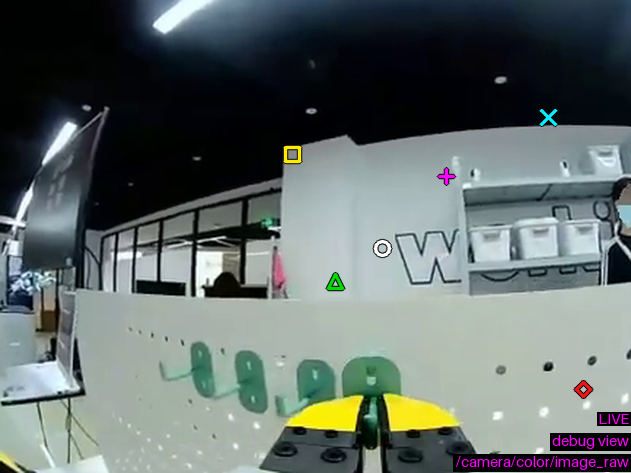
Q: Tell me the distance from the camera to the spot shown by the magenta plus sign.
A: 253 centimetres
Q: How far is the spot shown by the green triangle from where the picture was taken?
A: 269 centimetres
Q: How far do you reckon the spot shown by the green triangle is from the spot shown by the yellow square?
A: 140 centimetres
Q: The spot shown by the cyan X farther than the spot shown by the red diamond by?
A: 197 centimetres
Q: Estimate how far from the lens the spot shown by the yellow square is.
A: 315 centimetres
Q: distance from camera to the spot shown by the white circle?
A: 270 centimetres
